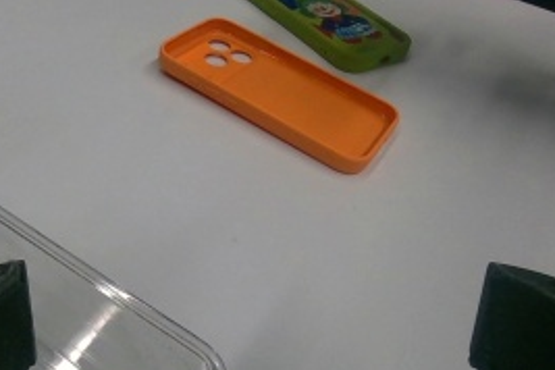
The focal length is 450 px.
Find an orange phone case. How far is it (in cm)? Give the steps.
Location: (281, 92)
Endpoints: (172, 37), (380, 146)
Apparent size = √((380 - 172)² + (146 - 37)²) = 235 px
True size ≈ 16.0 cm
Depth = focal length · true size / apparent size = 450 · 16.0 / 235 = 30.6 cm
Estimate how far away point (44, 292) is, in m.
0.193
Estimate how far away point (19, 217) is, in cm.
21.5
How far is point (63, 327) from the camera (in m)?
0.185
